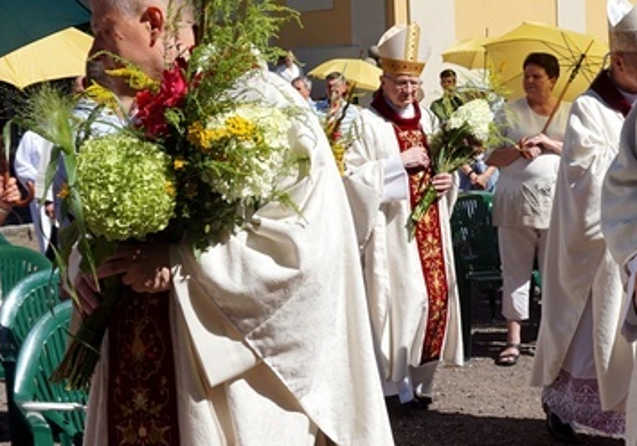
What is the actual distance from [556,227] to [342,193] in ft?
11.7

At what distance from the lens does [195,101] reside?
11.0 ft

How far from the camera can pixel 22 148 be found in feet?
28.3

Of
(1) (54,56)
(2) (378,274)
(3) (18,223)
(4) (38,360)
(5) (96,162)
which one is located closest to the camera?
(5) (96,162)

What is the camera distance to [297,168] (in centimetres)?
359

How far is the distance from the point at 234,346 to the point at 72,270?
451 millimetres

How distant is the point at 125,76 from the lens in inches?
144

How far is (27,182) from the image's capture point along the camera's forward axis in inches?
326

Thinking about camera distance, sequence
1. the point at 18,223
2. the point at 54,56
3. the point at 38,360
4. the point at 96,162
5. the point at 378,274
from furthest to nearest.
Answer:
the point at 18,223 > the point at 54,56 > the point at 378,274 > the point at 38,360 > the point at 96,162

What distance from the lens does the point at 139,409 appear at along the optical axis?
363cm

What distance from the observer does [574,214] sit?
279 inches

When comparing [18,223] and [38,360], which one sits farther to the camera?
[18,223]

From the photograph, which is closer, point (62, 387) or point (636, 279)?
point (636, 279)

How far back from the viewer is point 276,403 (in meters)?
3.62

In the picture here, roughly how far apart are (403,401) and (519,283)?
74.8 inches

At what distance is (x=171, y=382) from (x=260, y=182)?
0.60 meters

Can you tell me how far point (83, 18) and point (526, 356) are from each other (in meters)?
6.34

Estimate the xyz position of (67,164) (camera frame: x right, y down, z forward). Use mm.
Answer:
(-571, -133, 3322)

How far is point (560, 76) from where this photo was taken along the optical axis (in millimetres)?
9526

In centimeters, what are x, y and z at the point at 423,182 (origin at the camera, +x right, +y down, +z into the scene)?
(62, -24, 852)

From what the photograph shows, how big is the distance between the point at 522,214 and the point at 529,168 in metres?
0.32

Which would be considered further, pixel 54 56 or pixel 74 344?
pixel 54 56

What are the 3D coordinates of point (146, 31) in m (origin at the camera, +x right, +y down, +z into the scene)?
(-0.43, -0.48, 3.64)
